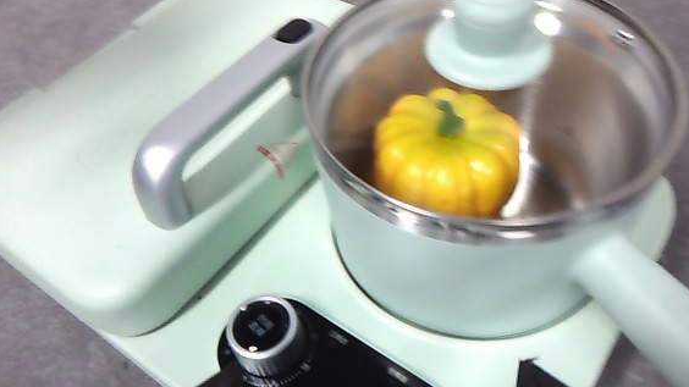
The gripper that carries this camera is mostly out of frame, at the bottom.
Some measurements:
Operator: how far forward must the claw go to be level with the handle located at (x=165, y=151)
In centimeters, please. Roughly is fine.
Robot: 15 centimeters.
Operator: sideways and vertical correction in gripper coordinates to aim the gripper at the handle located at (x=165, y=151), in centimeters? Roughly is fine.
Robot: Left 10 centimeters / up 2 centimeters.
